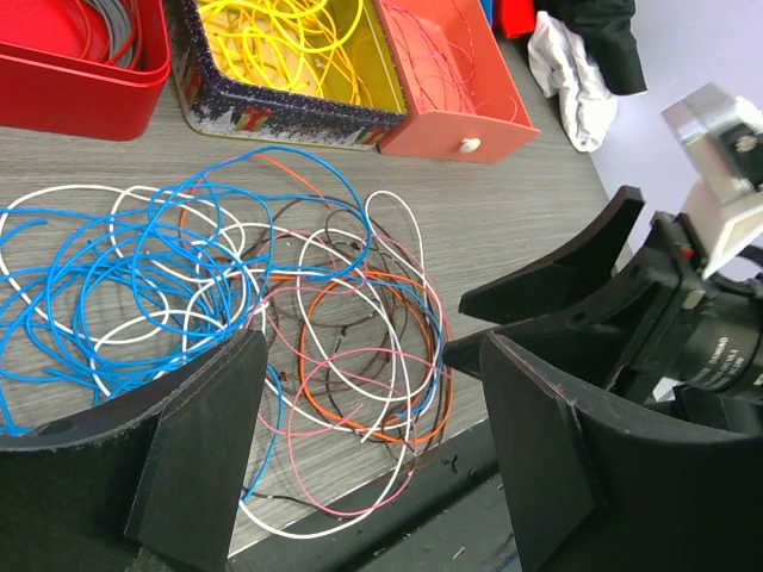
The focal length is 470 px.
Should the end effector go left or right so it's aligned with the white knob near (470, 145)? right
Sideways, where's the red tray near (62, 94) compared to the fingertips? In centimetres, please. left 15.9 centimetres
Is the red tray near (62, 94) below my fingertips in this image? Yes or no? no
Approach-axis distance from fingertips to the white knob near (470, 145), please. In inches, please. approximately 12.5 inches
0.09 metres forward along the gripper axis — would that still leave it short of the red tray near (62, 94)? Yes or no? yes
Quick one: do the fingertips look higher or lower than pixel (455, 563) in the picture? higher
